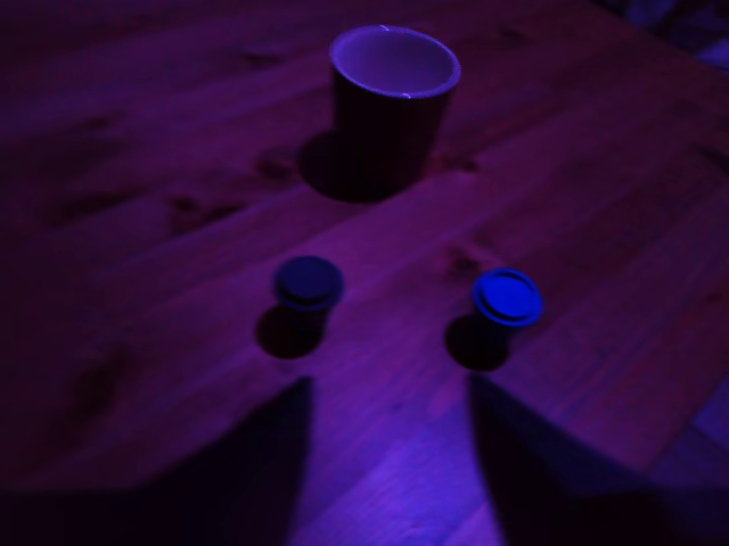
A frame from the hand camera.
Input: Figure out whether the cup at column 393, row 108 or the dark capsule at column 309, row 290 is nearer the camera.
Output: dark capsule
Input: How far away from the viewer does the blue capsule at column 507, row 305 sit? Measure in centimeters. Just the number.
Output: 27.1
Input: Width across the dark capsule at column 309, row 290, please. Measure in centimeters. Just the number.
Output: 3.5
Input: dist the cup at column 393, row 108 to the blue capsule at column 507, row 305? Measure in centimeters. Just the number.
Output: 13.6
